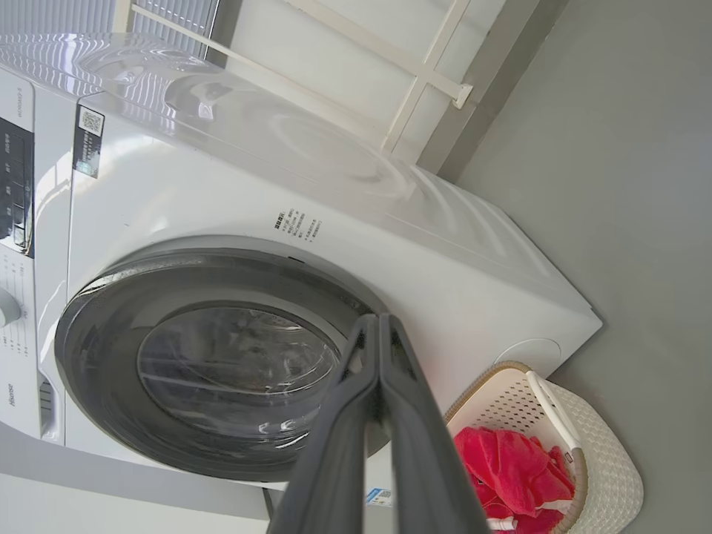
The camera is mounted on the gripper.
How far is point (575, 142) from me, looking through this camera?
27.7 inches.
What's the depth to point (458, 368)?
20.9 inches.
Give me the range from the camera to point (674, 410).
15.6 inches.
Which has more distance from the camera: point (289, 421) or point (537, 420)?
Point (289, 421).
